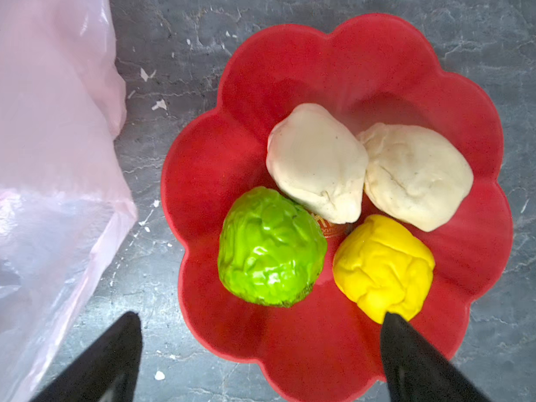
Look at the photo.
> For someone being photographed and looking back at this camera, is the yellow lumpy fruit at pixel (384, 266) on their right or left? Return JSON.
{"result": "left"}
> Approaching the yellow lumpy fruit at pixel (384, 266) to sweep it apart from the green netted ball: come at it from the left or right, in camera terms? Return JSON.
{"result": "left"}
